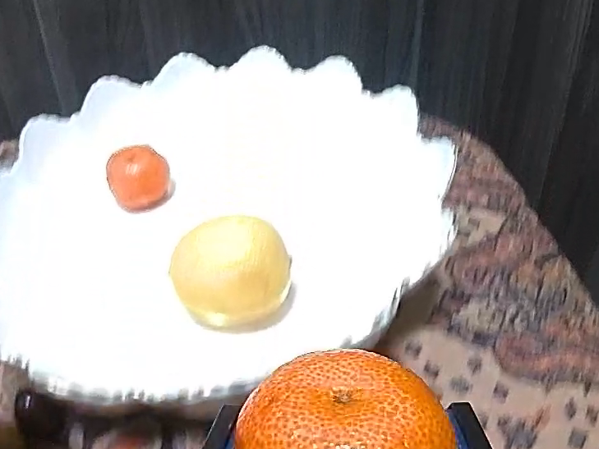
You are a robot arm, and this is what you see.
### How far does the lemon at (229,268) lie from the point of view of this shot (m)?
About 0.224 m.

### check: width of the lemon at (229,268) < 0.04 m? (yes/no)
No.

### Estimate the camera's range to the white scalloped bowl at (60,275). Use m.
About 0.273 m.

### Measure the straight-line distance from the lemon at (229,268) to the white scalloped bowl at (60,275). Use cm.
About 13.0 cm.

